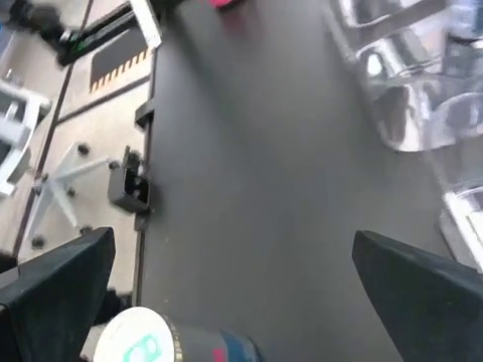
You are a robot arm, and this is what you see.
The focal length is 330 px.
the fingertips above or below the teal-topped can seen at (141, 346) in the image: above
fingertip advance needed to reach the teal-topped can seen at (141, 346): 0.039 m
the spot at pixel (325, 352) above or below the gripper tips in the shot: below
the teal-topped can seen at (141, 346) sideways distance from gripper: left: 0.045 m
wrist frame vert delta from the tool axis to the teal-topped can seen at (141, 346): down: 0.090 m
